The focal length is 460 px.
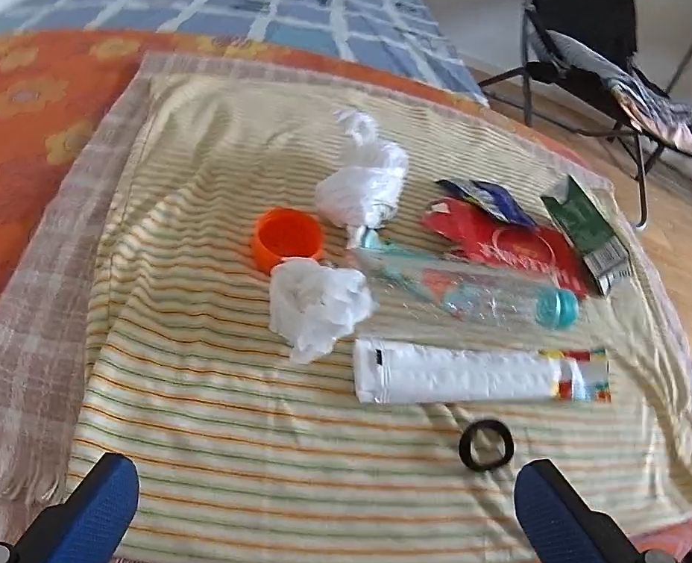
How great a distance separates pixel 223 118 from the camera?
0.407 meters

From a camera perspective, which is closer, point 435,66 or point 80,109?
point 80,109

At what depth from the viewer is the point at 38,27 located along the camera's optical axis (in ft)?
1.944

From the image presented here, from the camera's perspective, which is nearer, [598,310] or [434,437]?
[434,437]

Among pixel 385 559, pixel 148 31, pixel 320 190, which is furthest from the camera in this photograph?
pixel 148 31

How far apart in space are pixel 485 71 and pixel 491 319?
1834 millimetres

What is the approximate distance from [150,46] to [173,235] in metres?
0.393

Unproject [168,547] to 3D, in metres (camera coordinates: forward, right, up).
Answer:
(0.182, -0.085, -0.126)

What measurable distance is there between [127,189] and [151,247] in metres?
0.068

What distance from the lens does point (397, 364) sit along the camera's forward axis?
0.880ft

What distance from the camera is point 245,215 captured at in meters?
0.333

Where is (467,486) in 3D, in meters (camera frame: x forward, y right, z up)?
(0.249, 0.074, -0.120)

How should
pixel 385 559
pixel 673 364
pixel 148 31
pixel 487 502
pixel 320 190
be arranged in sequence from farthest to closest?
1. pixel 148 31
2. pixel 673 364
3. pixel 320 190
4. pixel 487 502
5. pixel 385 559

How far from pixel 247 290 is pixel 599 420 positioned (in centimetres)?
28.4

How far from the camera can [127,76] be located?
45.5 centimetres

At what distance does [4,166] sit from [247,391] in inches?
12.35

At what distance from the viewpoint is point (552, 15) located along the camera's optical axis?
4.296 feet

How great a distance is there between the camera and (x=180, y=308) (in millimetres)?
266

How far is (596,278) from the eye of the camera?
1.227 feet

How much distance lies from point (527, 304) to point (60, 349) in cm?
33.1

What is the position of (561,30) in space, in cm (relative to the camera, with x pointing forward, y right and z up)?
(132.2, 76.1, 90.3)

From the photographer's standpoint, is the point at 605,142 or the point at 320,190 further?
the point at 605,142

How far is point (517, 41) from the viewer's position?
67.38 inches
